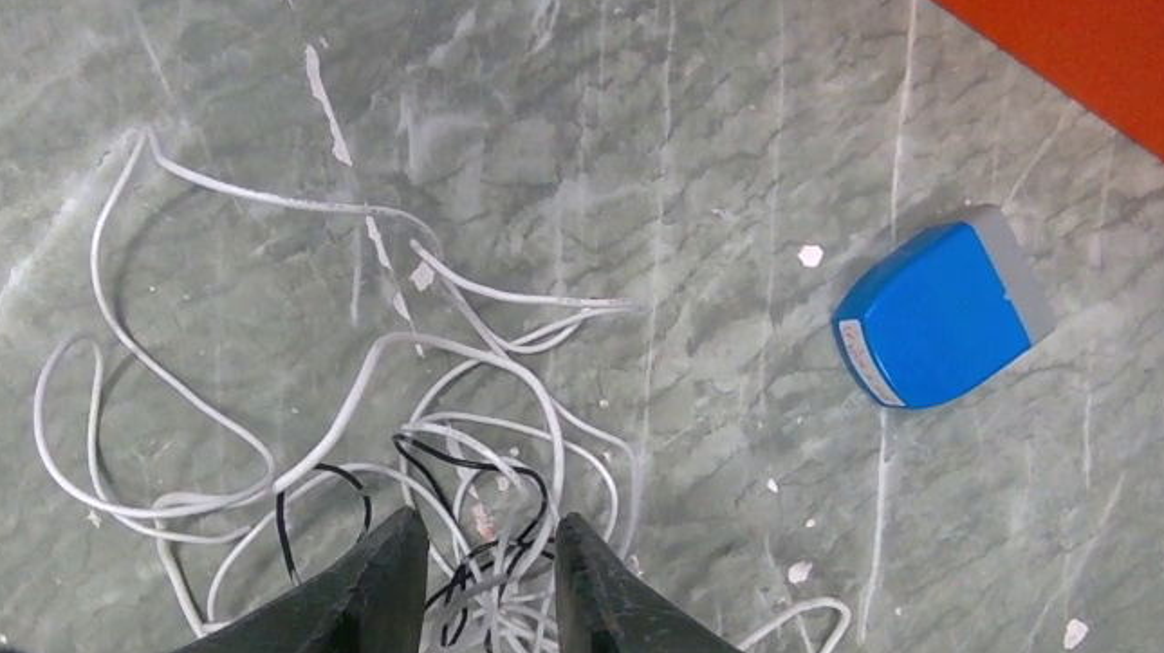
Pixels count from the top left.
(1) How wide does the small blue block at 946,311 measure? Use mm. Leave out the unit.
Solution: 55
